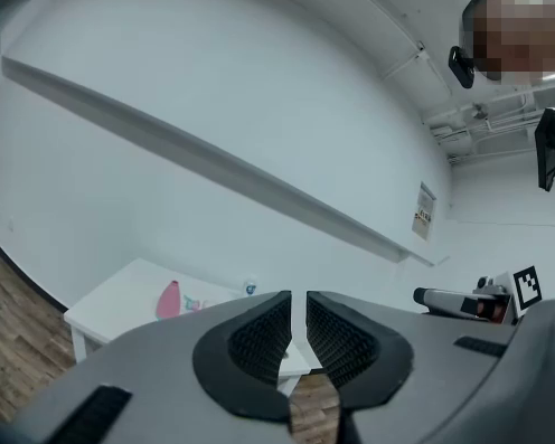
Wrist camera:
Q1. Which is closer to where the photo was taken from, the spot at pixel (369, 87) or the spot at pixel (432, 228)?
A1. spot at pixel (369, 87)

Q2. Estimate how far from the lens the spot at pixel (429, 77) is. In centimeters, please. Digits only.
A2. 95.4

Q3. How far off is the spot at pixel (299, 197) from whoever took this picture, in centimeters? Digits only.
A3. 116.9

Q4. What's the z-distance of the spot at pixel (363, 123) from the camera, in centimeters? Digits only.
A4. 112.9

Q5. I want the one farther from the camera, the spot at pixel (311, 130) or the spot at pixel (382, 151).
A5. spot at pixel (382, 151)

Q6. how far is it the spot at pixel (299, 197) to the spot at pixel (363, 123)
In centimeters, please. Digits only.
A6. 82.3

